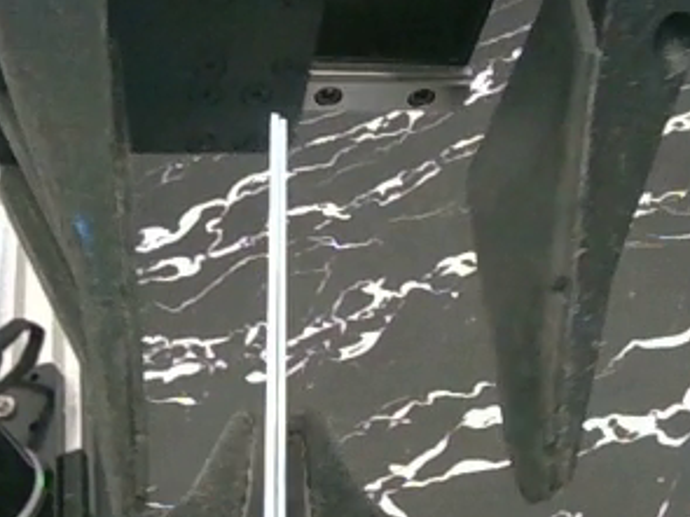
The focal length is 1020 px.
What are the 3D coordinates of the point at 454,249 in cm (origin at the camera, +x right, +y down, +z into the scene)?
(6.2, -0.5, 58.5)

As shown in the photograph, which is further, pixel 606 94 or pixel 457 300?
pixel 457 300

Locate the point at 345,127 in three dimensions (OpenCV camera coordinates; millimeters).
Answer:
(-1, -89, 699)

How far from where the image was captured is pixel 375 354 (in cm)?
54.7

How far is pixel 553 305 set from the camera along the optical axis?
0.550 ft

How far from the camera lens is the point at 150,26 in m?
0.160

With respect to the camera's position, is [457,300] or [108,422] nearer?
[108,422]

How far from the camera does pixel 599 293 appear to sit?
168 mm

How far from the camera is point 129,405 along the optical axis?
154 millimetres

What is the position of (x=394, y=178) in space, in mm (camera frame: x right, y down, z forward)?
(30, -49, 644)

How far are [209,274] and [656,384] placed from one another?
283mm

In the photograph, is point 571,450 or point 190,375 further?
point 190,375

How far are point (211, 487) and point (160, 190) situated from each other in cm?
62.5

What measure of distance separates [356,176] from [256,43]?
0.486 metres

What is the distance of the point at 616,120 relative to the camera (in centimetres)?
16.0

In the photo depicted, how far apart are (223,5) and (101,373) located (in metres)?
0.061

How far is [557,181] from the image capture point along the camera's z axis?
16.4 centimetres

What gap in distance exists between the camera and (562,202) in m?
0.164

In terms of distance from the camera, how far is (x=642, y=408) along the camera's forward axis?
1.556 feet

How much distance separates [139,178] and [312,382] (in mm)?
259

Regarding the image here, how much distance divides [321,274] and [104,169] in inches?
18.24
